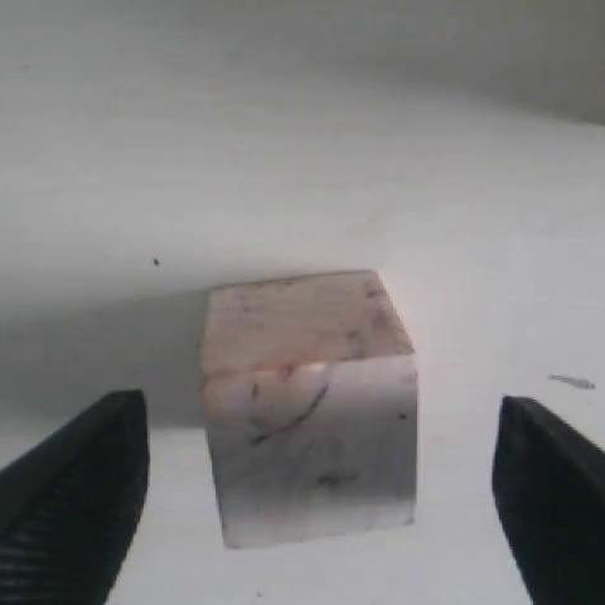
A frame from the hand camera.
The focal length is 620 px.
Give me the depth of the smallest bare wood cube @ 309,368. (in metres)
0.109 metres

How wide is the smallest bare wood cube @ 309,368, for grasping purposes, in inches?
1.5 inches

